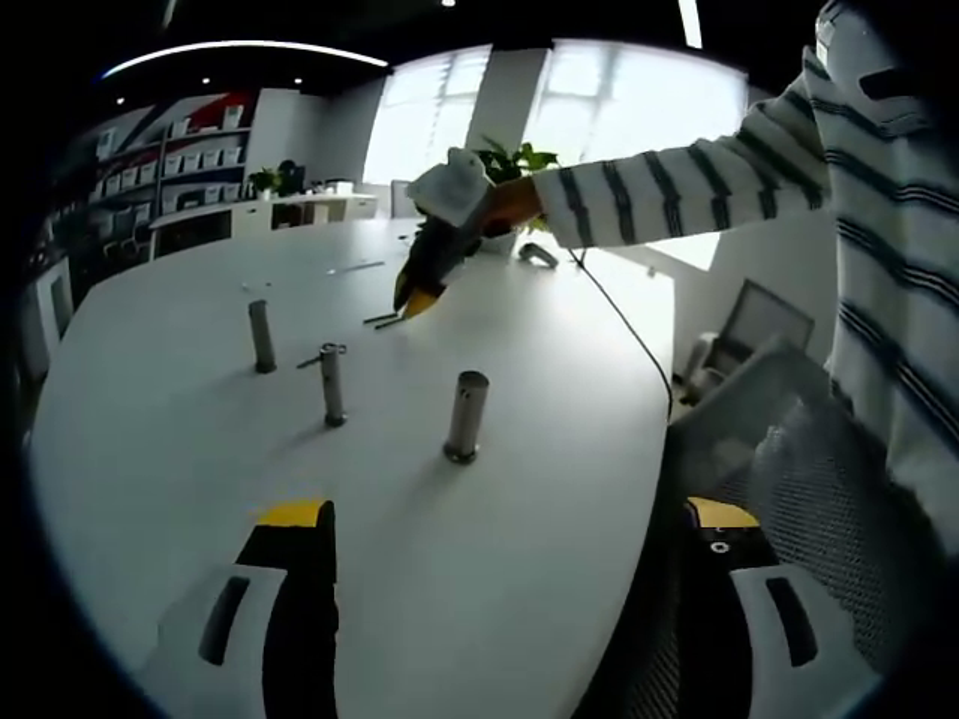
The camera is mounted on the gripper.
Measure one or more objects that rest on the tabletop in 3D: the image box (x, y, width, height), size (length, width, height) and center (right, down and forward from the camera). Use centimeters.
metal cylinder: [444, 370, 46, 94]; [2.1, 1.4, 6.5]; [-0.8, 4.2, 20.7] cm

